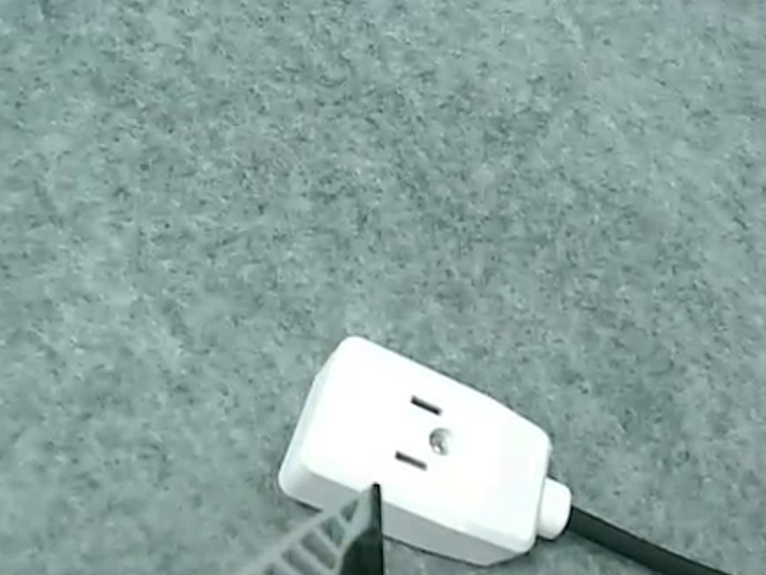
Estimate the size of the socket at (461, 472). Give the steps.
Real size ≈ 5.7 cm
Edge pixels: (304, 409), (566, 514)
Apparent size = sqrt((566 - 304)^2 + (514 - 409)^2) = 282 px
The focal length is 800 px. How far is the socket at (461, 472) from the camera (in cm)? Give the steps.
Distance from the camera = focal length * real size / apparent size = 800 * 5.7 / 282 = 16.2 cm
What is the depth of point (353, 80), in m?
0.209
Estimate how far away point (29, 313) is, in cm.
15.5
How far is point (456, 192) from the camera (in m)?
0.204
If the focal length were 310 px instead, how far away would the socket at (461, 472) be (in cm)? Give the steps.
Distance from the camera = focal length * real size / apparent size = 310 * 5.7 / 282 = 6.3 cm
